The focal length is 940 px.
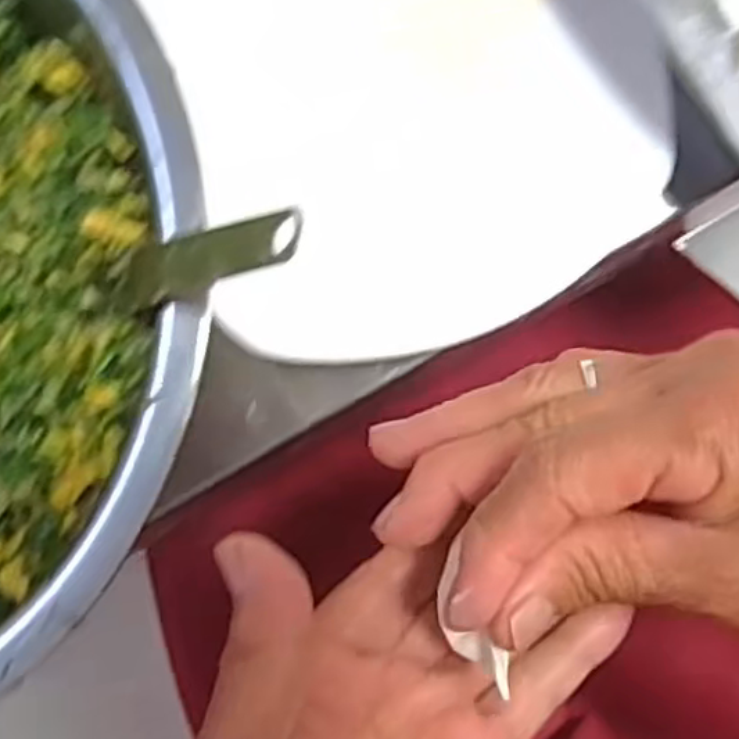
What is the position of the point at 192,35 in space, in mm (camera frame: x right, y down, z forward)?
(-58, -109, 316)

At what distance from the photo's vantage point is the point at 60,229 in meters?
0.303

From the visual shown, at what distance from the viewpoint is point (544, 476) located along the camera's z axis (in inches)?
8.34

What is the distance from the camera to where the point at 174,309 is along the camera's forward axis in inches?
10.30

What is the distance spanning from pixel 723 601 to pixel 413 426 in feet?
0.316

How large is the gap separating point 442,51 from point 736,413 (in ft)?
0.598

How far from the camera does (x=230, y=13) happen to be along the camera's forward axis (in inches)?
12.66

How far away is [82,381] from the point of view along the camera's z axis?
278mm

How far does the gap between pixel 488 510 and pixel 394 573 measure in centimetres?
5.1

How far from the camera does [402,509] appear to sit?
0.821 feet

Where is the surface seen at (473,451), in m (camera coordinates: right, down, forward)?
(0.027, 0.022, 0.246)

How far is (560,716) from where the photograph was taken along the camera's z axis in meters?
0.377

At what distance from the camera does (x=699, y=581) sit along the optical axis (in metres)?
0.213

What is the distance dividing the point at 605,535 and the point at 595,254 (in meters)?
0.124

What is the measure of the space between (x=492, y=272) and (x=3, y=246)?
6.20 inches

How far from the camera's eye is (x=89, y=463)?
0.912 ft

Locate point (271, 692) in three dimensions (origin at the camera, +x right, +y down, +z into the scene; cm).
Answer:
(-2.5, 8.1, 23.2)
